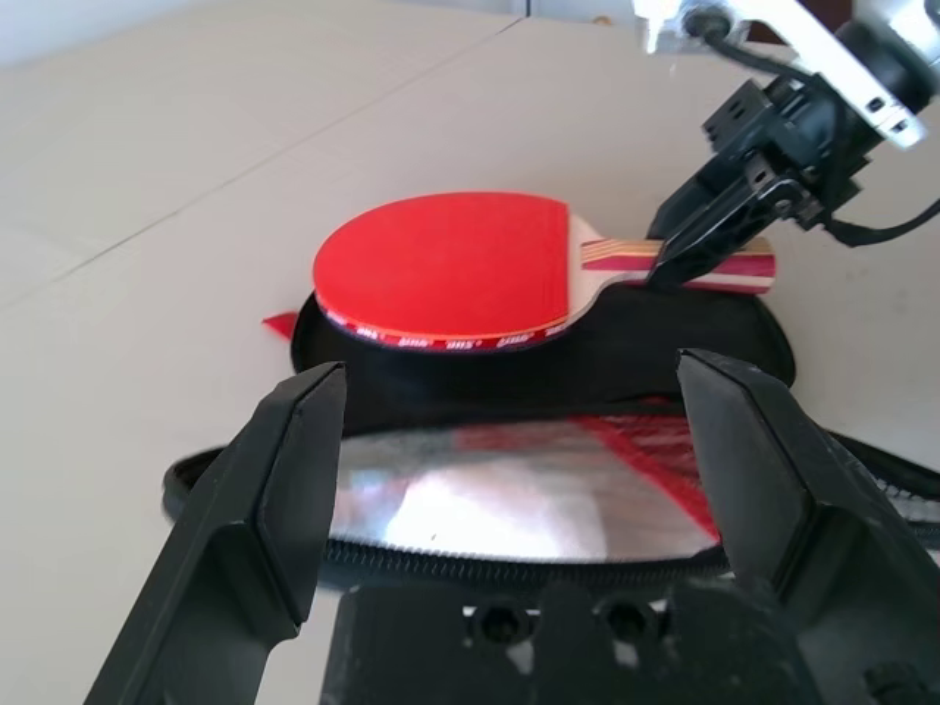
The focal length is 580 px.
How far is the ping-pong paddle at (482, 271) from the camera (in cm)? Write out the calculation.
True span ≈ 18.4 cm
Endpoints: (313, 271), (648, 271)
Apparent span = 648 - 313 = 335 px
Distance from the camera = focal length × true span / apparent span = 580 × 18.4 / 335 = 31.9 cm
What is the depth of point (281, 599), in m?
0.084
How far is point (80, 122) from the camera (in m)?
0.573
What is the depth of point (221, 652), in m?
0.074
